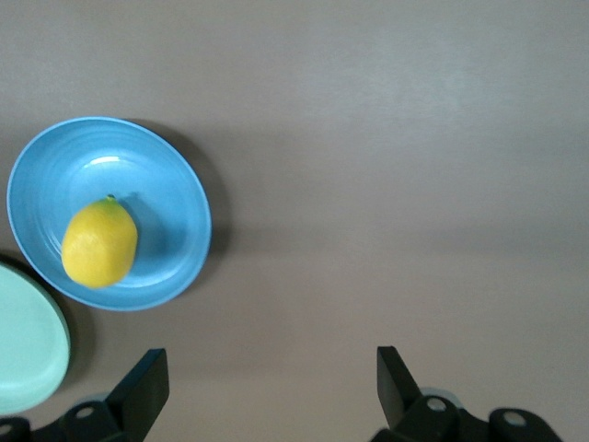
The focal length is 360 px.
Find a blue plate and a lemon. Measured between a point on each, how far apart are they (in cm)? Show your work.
Blue plate: pixel (175, 184), depth ~ 35.8 cm
Lemon: pixel (99, 243), depth ~ 32.6 cm
Gap across the image ~ 8.2 cm
Depth gap = 35.8 - 32.6 = 3.2 cm
Total distance = sqrt(gap across the image**2 + depth gap**2) = sqrt(8.2**2 + 3.2**2) = 8.8 cm
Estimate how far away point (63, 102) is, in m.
0.346
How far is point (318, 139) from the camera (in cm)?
35.5
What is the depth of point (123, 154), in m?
0.350
